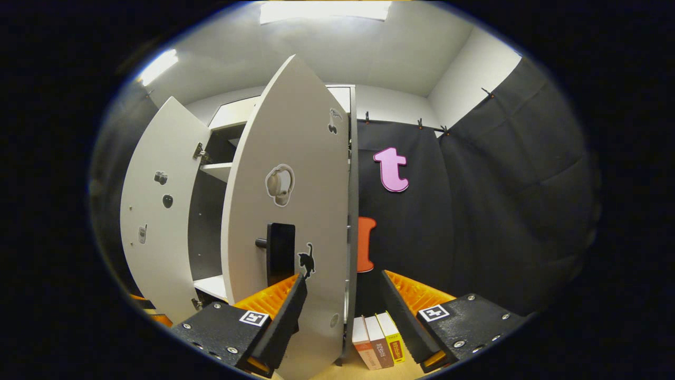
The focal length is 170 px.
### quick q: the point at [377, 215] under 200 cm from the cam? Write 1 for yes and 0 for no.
1

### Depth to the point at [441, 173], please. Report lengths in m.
approximately 0.862 m

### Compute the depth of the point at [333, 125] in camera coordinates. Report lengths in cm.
approximately 31.8 cm

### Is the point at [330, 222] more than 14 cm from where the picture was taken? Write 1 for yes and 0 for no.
1

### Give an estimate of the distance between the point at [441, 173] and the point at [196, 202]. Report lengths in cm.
approximately 118.9 cm

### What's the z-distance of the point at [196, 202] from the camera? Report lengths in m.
approximately 0.424 m

